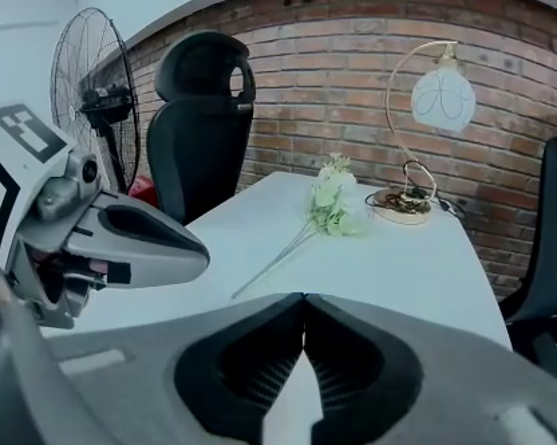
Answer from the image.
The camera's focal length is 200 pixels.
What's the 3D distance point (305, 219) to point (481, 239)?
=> ~67.0 cm
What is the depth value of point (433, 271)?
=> ~28.5 cm
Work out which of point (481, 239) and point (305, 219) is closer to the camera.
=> Point (305, 219)
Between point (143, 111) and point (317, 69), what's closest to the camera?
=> Point (317, 69)
